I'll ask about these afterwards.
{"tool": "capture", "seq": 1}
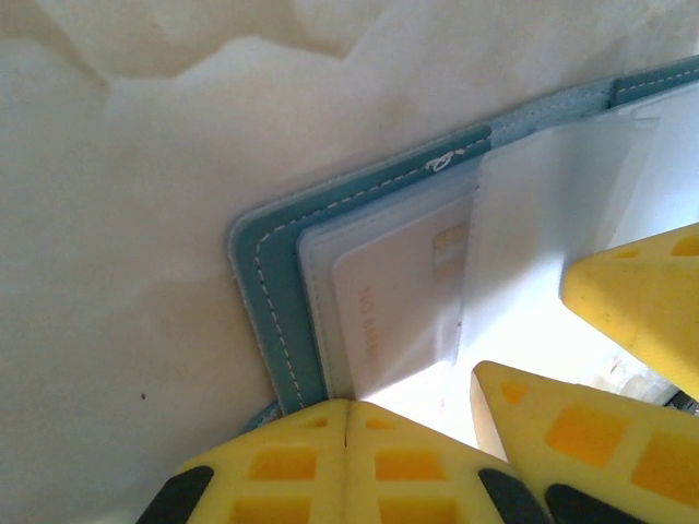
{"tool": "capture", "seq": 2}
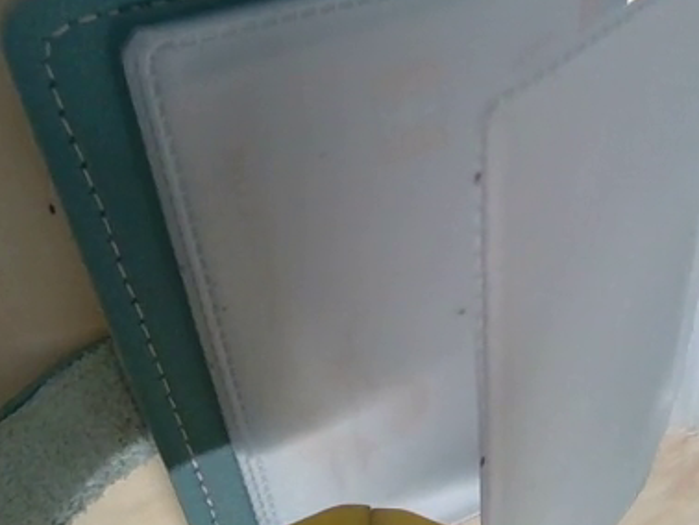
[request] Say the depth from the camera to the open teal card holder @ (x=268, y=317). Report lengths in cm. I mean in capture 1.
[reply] Around 7.7 cm
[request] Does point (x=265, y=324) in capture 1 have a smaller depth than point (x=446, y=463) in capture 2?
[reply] Yes
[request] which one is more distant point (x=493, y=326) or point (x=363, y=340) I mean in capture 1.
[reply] Point (x=493, y=326)
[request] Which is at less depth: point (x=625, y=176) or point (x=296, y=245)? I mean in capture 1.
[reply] Point (x=296, y=245)
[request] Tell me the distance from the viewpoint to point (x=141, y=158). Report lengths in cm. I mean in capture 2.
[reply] Around 7.9 cm
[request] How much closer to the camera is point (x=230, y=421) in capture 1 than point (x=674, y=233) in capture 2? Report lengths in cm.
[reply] 2.6 cm
